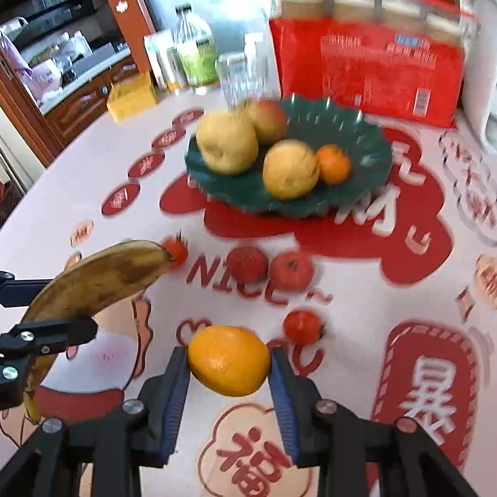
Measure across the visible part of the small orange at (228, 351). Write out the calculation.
True size ~ 3.0 cm
Edges: (226, 396), (230, 325)
Size in pixels = sqrt((230 - 226)**2 + (396 - 325)**2) = 71 px
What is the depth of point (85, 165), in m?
0.408
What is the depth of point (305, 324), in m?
0.179
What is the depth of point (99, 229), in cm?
30.6
